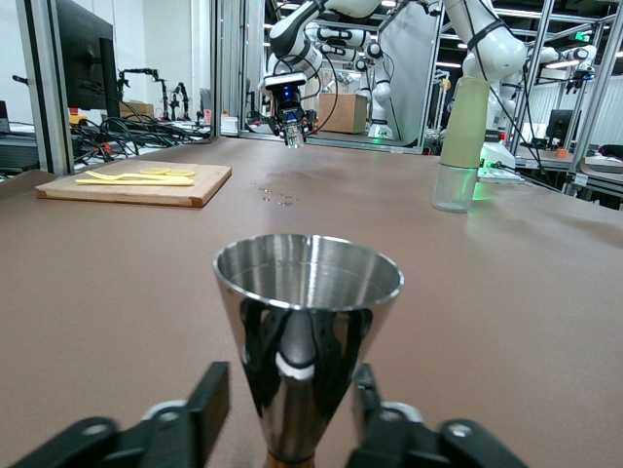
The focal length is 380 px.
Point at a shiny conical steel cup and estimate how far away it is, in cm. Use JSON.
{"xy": [325, 299], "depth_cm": 11.1}
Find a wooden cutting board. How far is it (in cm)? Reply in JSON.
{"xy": [208, 179], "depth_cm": 70.2}
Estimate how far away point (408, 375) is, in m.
0.239
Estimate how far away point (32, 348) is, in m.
0.233
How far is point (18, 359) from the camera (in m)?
0.223
